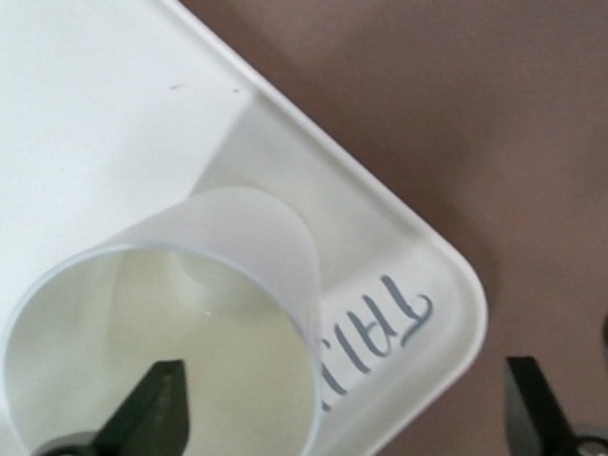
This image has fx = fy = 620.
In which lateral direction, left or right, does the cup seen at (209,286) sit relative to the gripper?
left
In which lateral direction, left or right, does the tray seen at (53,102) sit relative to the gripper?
left
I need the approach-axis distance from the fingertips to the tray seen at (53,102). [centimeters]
5.9
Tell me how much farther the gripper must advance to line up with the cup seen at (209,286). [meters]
0.065
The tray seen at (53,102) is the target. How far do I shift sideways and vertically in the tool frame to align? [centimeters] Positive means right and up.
[-10.4, 7.0]
